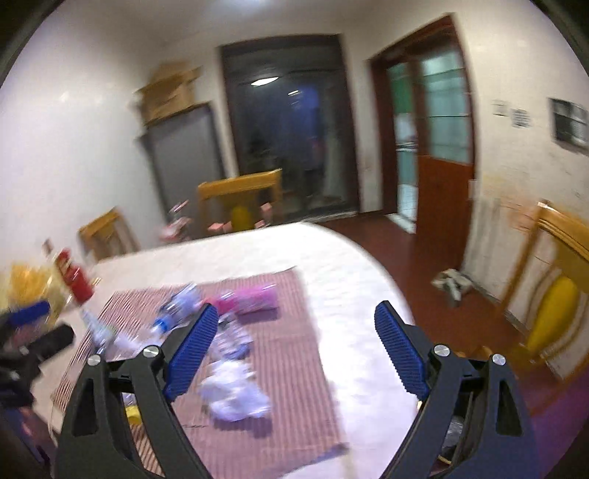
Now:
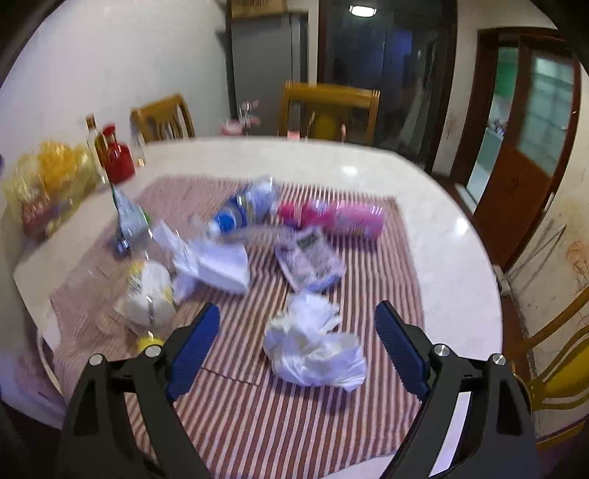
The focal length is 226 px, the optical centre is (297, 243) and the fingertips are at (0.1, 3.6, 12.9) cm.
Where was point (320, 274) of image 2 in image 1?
[235, 345]
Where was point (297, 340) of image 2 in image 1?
[220, 391]
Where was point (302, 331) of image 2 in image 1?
[223, 385]
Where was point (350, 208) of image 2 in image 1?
[246, 292]
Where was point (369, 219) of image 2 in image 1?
[263, 295]
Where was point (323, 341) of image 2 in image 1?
[235, 388]
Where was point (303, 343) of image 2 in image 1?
[225, 392]
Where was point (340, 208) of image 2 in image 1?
[239, 294]
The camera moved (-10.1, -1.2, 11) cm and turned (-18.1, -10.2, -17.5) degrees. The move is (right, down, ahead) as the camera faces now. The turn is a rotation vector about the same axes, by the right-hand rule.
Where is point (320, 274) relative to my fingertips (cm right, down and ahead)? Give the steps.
Match in image 1: (235, 345)
Lens distortion: too large to triangulate
Depth ≈ 27.9 cm
Right of the camera = (x - centre x) × depth / focal length = (320 - 297) × 27.9 / 226 = 2.8 cm
Down from the camera = (y - centre y) × depth / focal length = (274 - 243) × 27.9 / 226 = 3.8 cm
From the fingertips = (right, down, depth) - fingertips = (2.8, 3.8, 27.9) - (0.1, 3.6, 12.9) = (2.7, 0.2, 15.0) cm
Between the fingers? no
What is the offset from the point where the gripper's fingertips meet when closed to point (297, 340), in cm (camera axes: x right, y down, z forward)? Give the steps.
Match in image 1: (220, 391)
Lens distortion: too large to triangulate
Depth ≈ 19.3 cm
Right of the camera ≈ -0.1 cm
Down from the camera ≈ 8.8 cm
From the fingertips = (right, down, depth) - fingertips = (-0.1, 8.8, 19.3) - (0.1, 3.6, 12.9) = (-0.2, 5.2, 6.4) cm
Between the fingers? no
